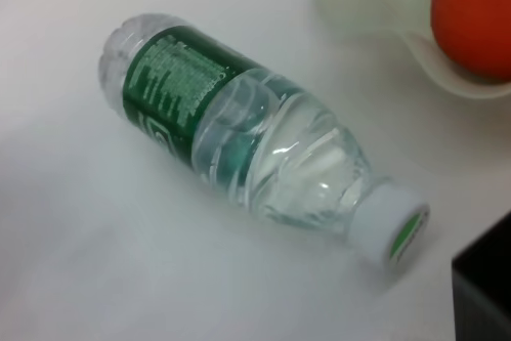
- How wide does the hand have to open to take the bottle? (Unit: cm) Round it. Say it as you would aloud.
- six centimetres
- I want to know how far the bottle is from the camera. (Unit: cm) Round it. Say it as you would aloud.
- twenty-six centimetres
